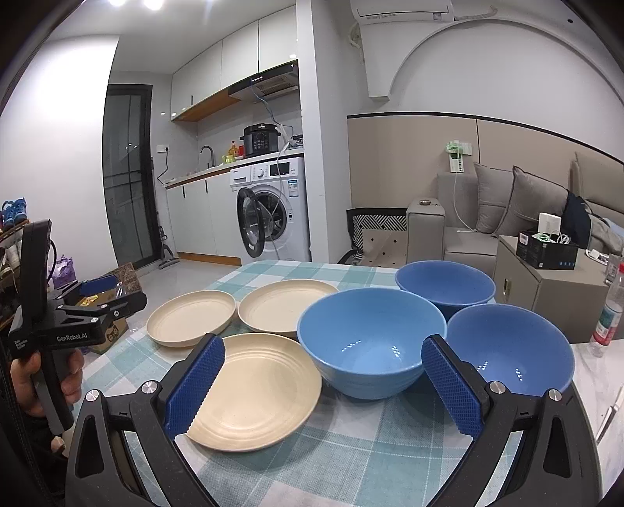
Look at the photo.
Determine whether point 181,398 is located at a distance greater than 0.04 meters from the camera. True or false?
true
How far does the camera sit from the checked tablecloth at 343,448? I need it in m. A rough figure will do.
0.2 meters
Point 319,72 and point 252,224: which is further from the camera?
point 252,224
